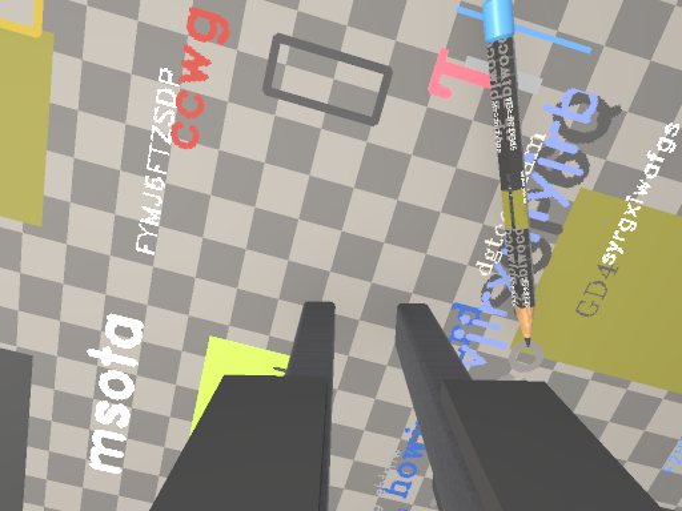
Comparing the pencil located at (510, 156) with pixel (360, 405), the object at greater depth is pixel (360, 405).
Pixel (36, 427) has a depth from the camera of 162 mm.
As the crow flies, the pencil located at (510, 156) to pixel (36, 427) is 209 mm.
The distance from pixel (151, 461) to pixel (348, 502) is 86 mm.
